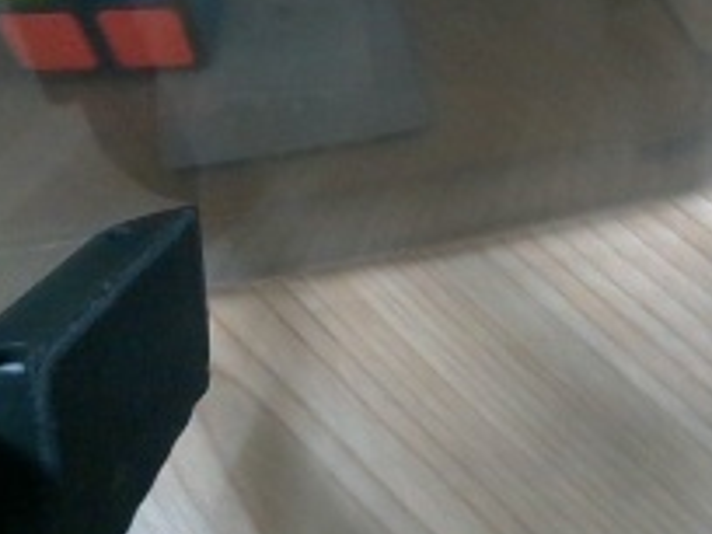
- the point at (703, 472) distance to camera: 11.2 cm
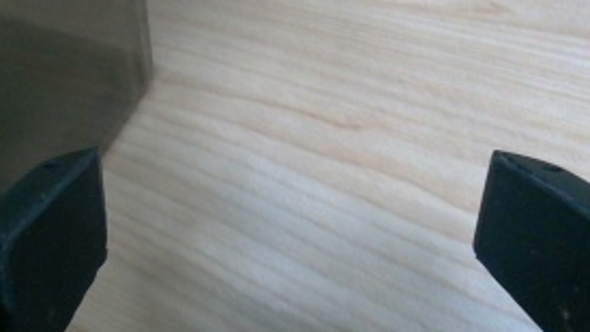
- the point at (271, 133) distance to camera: 16.9 cm
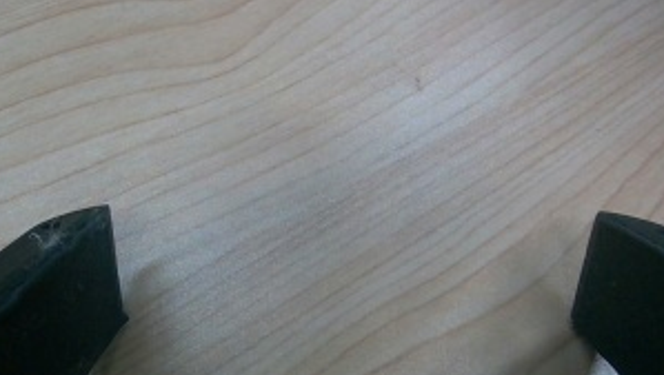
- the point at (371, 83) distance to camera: 12.4 cm
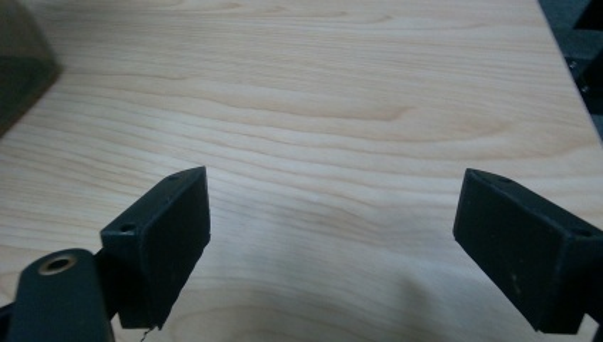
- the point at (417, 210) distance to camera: 13.1 cm
